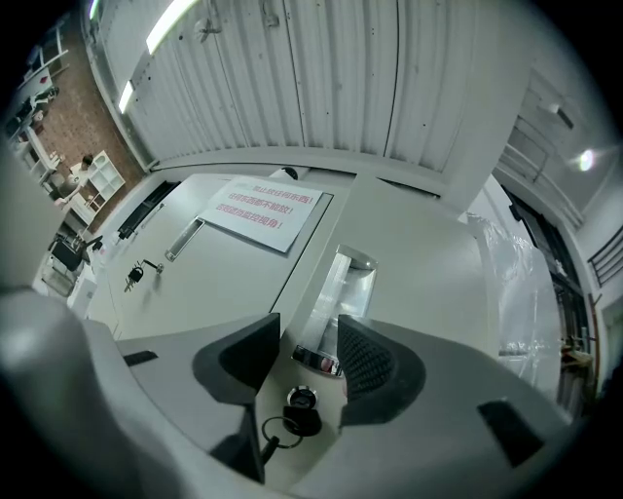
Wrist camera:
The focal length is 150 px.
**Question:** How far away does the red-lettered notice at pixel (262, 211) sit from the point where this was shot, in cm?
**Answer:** 25.8 cm

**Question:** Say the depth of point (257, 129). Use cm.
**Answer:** 125.1 cm

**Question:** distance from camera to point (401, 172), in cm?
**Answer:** 90.6 cm

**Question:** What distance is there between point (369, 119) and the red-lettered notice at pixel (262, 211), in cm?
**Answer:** 118.8 cm

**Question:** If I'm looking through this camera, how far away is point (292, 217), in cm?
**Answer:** 24.6 cm

